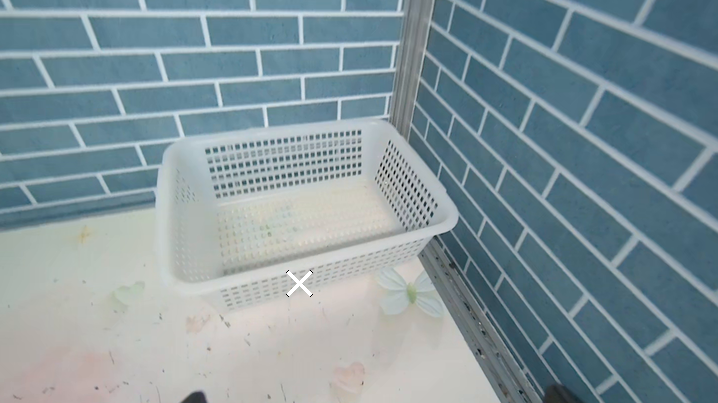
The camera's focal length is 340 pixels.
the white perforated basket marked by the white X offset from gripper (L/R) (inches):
left 3.2
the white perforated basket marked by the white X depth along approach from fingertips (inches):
10.5
